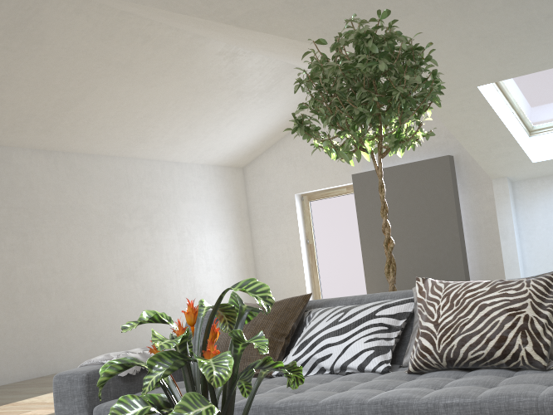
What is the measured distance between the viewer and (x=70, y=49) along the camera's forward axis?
7955 mm

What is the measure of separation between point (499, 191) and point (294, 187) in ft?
13.0

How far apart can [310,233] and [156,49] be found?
4725 mm

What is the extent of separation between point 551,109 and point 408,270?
11.1 feet

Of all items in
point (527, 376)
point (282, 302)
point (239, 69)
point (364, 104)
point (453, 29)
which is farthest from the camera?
point (239, 69)

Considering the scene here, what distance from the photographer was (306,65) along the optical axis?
32.6 feet

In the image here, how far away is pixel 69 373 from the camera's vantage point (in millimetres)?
2985

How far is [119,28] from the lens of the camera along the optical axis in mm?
7962

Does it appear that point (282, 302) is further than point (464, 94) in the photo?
No

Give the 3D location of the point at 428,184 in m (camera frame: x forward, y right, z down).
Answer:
(10.54, 2.19, -0.33)

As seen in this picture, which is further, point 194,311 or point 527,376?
point 527,376

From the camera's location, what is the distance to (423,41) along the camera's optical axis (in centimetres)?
685

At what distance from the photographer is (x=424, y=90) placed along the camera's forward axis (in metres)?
3.42

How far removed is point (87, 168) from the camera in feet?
33.1

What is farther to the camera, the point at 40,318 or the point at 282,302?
the point at 40,318

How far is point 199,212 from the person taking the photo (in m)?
11.8

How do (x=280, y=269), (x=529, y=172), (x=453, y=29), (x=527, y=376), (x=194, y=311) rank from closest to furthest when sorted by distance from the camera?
1. (x=194, y=311)
2. (x=527, y=376)
3. (x=453, y=29)
4. (x=529, y=172)
5. (x=280, y=269)

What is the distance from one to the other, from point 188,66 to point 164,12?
2.15 metres

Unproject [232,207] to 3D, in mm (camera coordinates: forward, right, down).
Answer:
(12448, -730, -2)

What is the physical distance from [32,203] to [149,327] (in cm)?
241

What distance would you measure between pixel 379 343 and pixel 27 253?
7.21m

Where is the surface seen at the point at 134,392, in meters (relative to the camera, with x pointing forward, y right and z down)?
(3.09, -0.59, 0.77)

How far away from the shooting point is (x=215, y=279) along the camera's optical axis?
1182 centimetres
